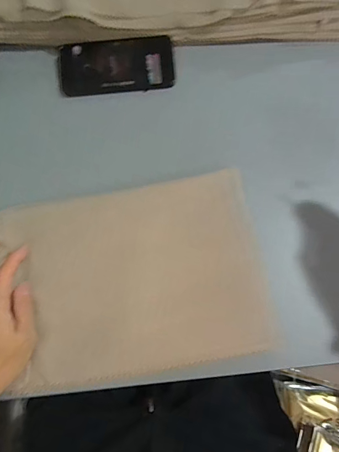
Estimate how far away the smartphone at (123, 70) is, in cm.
46.2
